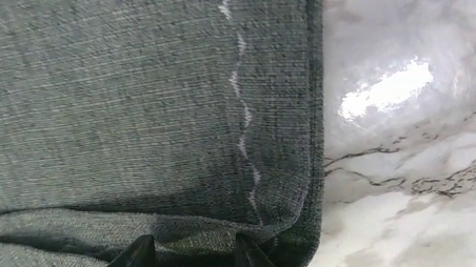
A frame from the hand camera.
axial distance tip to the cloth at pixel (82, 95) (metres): 0.033
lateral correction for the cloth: left
